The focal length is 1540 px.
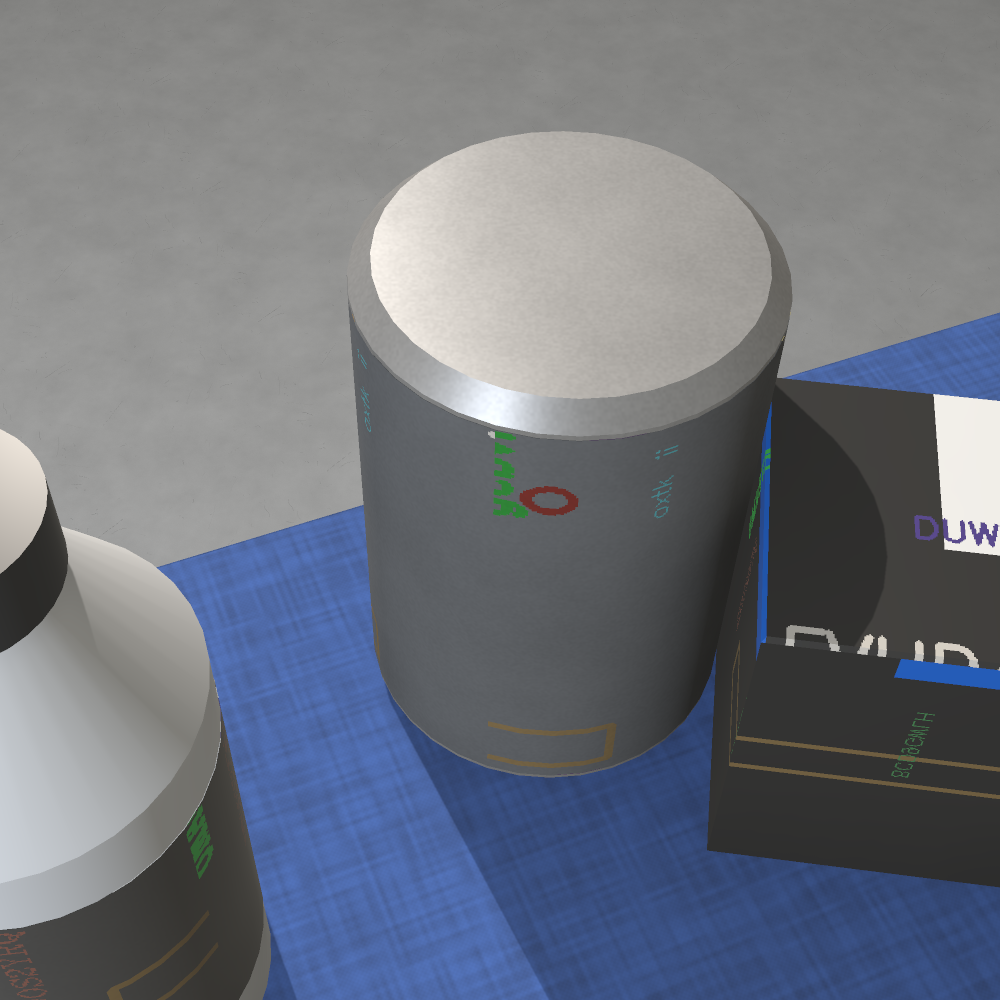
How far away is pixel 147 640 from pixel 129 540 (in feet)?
4.234

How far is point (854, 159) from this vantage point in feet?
6.108

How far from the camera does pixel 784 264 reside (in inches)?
10.13

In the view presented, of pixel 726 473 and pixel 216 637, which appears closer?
pixel 726 473

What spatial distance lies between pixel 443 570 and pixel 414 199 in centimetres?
6.4

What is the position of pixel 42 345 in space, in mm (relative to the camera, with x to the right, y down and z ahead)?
(-484, -164, 1631)

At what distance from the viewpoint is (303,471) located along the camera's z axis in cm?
152.4

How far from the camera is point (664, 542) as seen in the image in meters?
0.259

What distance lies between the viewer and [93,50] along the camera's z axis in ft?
6.487

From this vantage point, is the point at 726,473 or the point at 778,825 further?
the point at 778,825

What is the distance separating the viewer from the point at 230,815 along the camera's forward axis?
0.239 m

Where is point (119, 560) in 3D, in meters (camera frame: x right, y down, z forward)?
(-0.054, 0.009, 0.219)

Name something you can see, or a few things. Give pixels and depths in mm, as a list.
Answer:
- can [558, 439]: 234 mm

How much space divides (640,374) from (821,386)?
0.207ft

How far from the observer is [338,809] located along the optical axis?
1.016ft

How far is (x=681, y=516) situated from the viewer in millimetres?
255

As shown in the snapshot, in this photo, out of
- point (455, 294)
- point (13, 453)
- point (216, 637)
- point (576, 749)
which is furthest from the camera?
point (216, 637)

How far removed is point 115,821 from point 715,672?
161 millimetres
